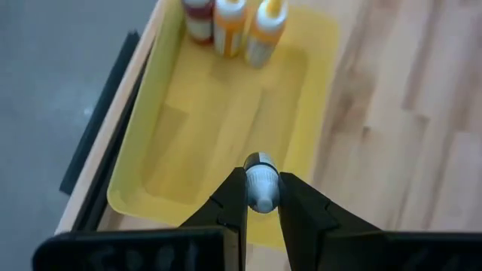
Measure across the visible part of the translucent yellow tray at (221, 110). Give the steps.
Physical size ≈ 22.7 cm
Opposite edges: (138, 93), (319, 135)
Apparent size = √((319 - 138)² + (135 - 93)²) = 186 px
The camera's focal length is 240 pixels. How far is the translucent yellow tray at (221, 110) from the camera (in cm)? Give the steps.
Distance = focal length × physical size / apparent size = 240 × 22.7 / 186 = 29.3 cm
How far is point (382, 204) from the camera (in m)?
0.323
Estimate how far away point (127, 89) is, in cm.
29.1
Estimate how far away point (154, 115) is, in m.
0.294
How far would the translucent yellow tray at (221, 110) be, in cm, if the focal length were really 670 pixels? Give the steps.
Distance = focal length × physical size / apparent size = 670 × 22.7 / 186 = 81.8 cm
